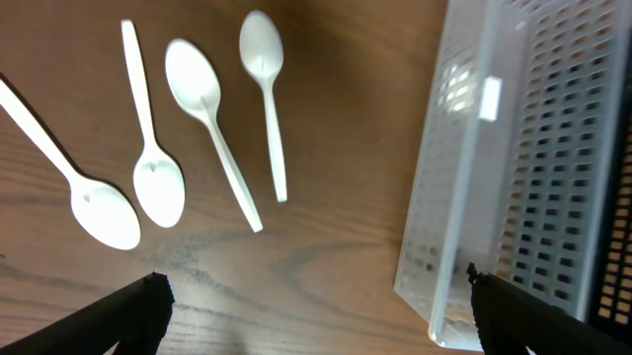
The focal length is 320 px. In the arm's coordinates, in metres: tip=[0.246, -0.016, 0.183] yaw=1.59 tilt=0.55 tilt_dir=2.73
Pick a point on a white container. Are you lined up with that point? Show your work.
White container: pixel (523, 114)
Where the gripper would land: (262, 223)
Error right in the image ≈ 0.262 m
Error up in the image ≈ 0.109 m
Image right, in the arm's axes = (cos(yaw), sin(yaw)) = (cos(1.59), sin(1.59)) = (-0.019, 1.000)
Image up, in the arm's axes = (-sin(yaw), cos(yaw)) = (-1.000, -0.019)
Move = error right · image right + error up · image up = 0.262 · (-0.019, 1.000) + 0.109 · (-1.000, -0.019) = (-0.114, 0.260) m
Goal = tip + move = (0.246, -0.016) + (-0.114, 0.260) = (0.132, 0.244) m
Distance to move = √((-0.114)² + 0.260²) = 0.284 m
Lined up (within 0.02 m)? 0.284 ≥ 0.02, so no
